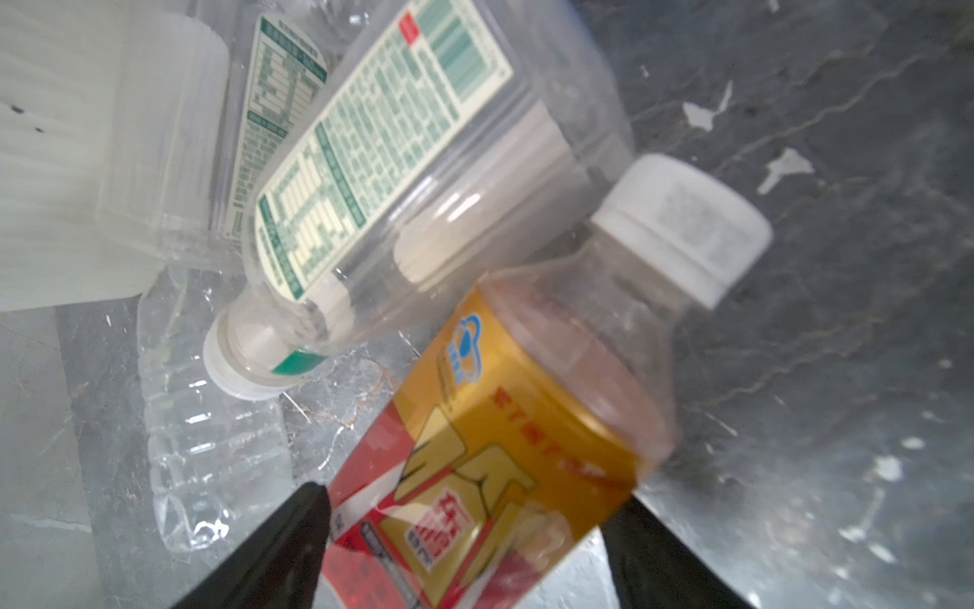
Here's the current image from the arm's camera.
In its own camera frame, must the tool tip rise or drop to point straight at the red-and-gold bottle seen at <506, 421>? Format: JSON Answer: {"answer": "up"}
